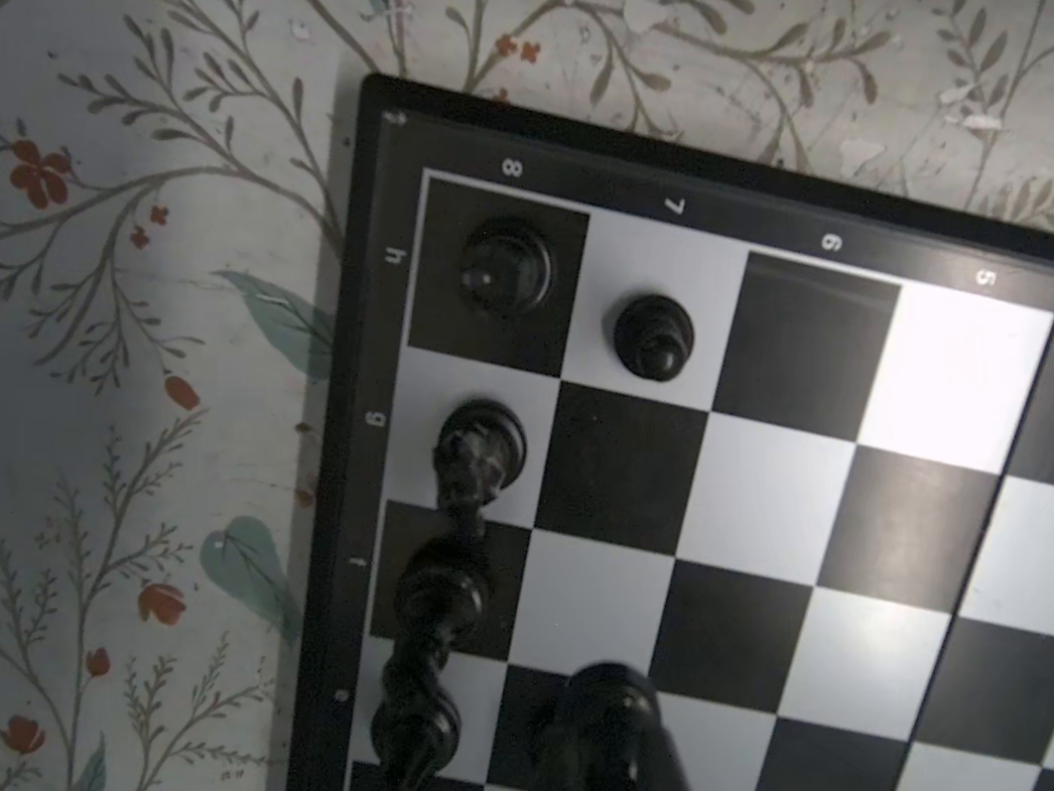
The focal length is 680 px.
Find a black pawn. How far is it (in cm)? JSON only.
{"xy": [654, 322], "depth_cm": 12.8}
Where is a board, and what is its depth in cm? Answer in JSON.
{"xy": [957, 520], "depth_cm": 14.7}
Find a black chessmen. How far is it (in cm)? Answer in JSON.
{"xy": [480, 440], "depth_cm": 13.3}
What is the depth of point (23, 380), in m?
0.156
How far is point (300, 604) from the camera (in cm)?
17.0
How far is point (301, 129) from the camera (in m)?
0.144
